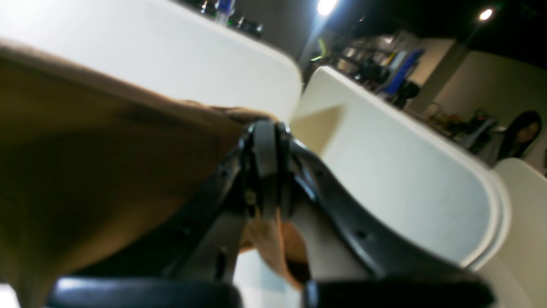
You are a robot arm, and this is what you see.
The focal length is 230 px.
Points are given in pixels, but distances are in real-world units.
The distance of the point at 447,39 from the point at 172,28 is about 571cm.
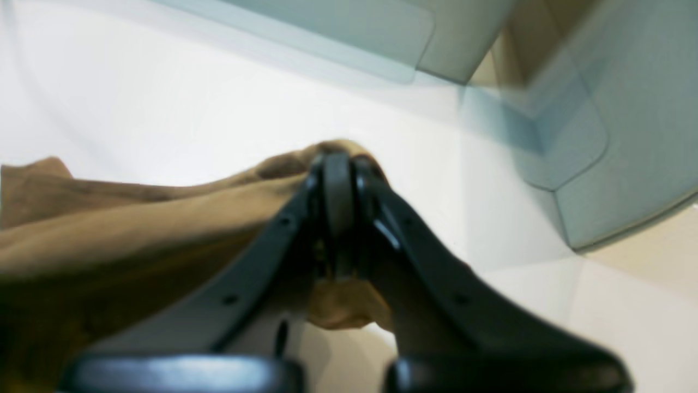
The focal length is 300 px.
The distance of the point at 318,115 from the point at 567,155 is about 36cm.
